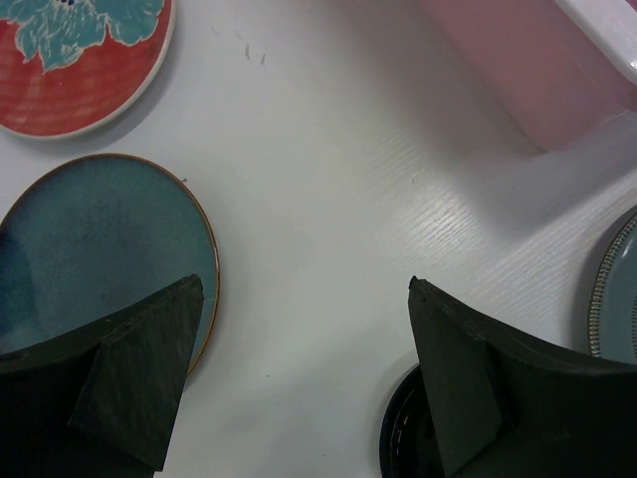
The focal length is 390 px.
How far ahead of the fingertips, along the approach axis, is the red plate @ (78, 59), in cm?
27.7cm

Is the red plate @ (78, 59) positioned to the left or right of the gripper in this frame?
Left

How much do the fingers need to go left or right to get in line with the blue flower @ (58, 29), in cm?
Left: 24.0cm

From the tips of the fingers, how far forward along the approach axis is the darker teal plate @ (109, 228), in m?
0.139m

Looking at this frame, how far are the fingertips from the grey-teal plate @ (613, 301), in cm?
22.0cm

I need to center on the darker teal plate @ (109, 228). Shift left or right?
Left

